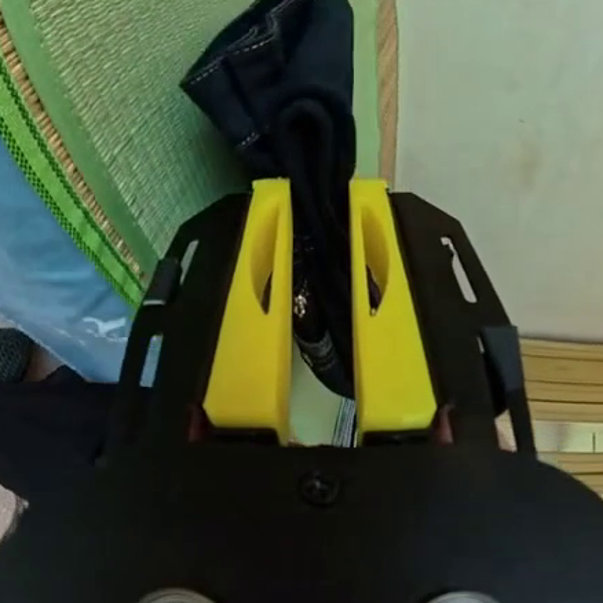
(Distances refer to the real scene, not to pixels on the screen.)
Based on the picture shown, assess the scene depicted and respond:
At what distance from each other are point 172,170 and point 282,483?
8.60 inches

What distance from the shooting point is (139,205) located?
21.1cm

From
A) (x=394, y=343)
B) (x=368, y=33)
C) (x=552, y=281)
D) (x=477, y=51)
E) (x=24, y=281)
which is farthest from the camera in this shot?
(x=552, y=281)

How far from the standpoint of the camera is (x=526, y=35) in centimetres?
75.7

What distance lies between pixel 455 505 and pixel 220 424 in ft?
0.14

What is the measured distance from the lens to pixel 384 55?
81.3 cm

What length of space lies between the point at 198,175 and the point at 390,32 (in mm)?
874

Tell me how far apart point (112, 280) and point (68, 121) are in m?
0.10

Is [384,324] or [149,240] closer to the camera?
[384,324]

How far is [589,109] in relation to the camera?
33.82 inches

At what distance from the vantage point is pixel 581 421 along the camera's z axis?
1.69m

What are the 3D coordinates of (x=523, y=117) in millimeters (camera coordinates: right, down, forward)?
(702, -535, 981)

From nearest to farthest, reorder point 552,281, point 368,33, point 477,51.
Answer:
point 368,33, point 477,51, point 552,281

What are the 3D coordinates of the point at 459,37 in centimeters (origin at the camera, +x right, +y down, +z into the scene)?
(45.2, -71.5, 84.8)

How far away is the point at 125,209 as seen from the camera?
202 mm

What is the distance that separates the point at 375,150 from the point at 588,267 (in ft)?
3.98

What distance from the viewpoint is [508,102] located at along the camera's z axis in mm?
960

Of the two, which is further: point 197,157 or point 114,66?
point 197,157

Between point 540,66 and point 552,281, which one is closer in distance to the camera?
point 540,66

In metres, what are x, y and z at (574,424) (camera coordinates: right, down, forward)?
(1.370, 0.725, 1.697)

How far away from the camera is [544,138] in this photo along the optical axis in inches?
39.79

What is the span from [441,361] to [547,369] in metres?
2.25

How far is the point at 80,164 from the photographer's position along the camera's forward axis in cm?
16.3
